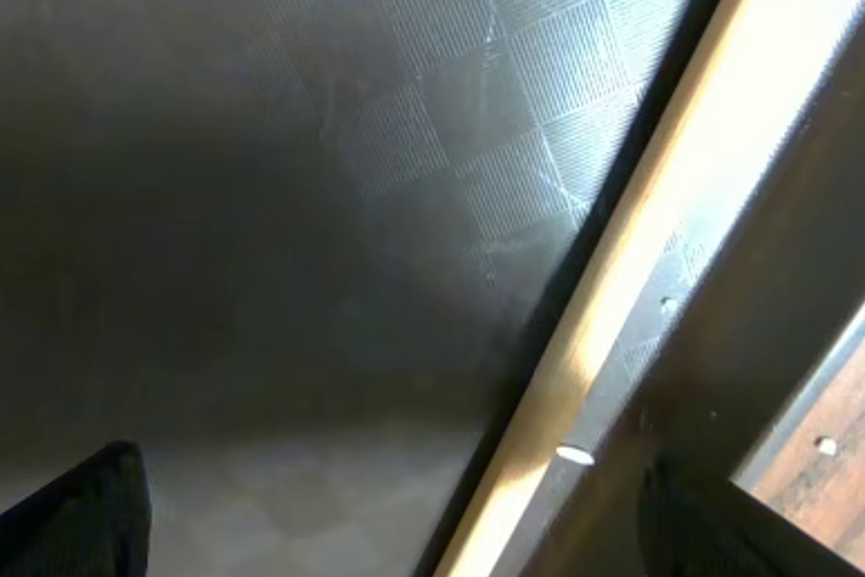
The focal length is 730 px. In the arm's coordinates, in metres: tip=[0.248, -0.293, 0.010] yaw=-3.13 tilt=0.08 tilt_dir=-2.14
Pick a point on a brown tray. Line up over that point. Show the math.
Brown tray: pixel (457, 5)
Where the gripper would land: (386, 409)
Offset right in the image ~ 0.009 m
Offset up in the image ~ 0.059 m
Image right, in the arm's axes = (cos(yaw), sin(yaw)) = (cos(-3.13), sin(-3.13)) = (-1.000, -0.012)
Image up, in the arm's axes = (-sin(yaw), cos(yaw)) = (0.012, -1.000)
Move = offset right * image right + offset up * image up = 0.009 * (-1.000, -0.012) + 0.059 * (0.012, -1.000) = (-0.008, -0.059) m
New position = tip + move = (0.248, -0.293) + (-0.008, -0.059) = (0.240, -0.352) m
Length of the move = sqrt((-0.008)**2 + (-0.059)**2) = 0.060 m
Lined up to begin with (within 0.02 m)? 0.060 >= 0.02, so no
